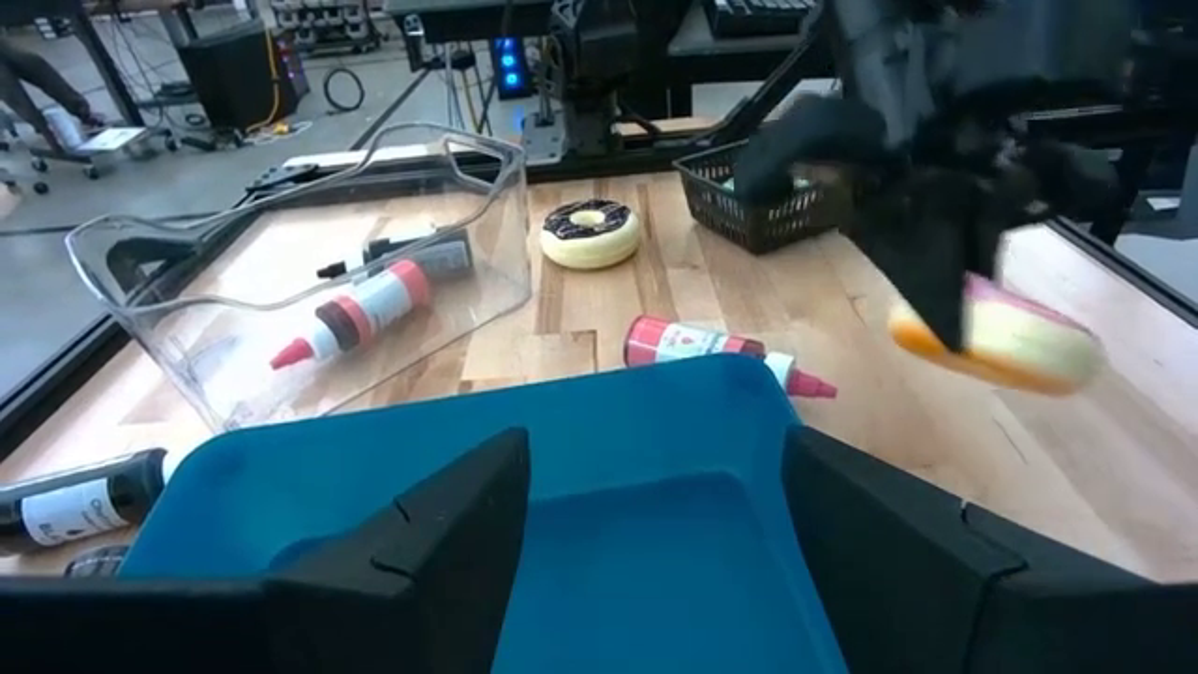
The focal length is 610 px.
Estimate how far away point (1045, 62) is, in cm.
22.5
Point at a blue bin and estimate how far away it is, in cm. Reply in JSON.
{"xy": [663, 579], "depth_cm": 26.2}
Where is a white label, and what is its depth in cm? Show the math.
Position in the image: (68, 513)
Edge pixels: (65, 487), (79, 538)
Span in pixels = √((79 − 65)² + (538 − 487)²) = 53 px
Real span ≈ 2.6 cm
Distance from the camera = focal length × real span ÷ span in pixels = 610 × 2.6 ÷ 53 = 29.9 cm
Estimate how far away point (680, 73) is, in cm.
87.7
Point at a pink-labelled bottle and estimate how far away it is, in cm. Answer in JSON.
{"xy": [659, 343], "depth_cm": 35.0}
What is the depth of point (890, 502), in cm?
7.5
